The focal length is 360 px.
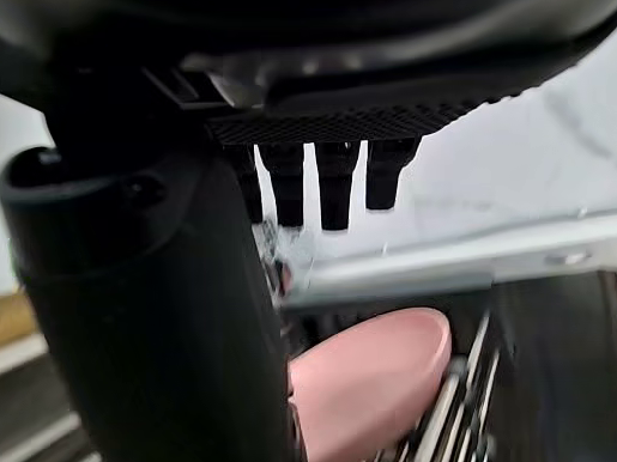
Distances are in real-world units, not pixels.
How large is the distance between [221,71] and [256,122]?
17 mm

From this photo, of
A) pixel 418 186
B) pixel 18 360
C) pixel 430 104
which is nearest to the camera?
pixel 430 104

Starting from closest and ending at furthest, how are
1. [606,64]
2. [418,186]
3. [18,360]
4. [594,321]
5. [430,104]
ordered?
[430,104] < [594,321] < [606,64] < [418,186] < [18,360]

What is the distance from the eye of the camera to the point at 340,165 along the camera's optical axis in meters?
0.14

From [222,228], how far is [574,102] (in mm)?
432

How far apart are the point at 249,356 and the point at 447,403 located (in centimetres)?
17.3

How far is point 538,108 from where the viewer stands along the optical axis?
37.9 centimetres

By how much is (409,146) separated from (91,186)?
10.2cm

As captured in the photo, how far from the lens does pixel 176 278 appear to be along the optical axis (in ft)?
0.17

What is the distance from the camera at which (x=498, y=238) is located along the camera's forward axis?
1.376 feet

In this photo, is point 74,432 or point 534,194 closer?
point 534,194

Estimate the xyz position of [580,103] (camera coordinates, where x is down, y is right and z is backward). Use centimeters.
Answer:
(-12.6, 26.9, -36.1)

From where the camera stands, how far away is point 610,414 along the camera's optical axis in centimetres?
24.7

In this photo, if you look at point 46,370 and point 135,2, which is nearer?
point 135,2

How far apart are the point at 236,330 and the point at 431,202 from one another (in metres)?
0.43

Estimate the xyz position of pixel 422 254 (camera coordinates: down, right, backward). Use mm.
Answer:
(30, 148, -469)

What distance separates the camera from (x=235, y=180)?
6.3 cm

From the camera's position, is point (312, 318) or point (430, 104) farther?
point (312, 318)

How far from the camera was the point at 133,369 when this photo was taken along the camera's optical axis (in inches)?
2.04

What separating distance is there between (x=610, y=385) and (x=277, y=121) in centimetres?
30.4

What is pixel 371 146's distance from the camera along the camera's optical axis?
0.428ft

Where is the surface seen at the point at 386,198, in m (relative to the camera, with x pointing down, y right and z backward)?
(-0.014, 0.032, -0.149)

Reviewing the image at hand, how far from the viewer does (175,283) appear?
52 mm
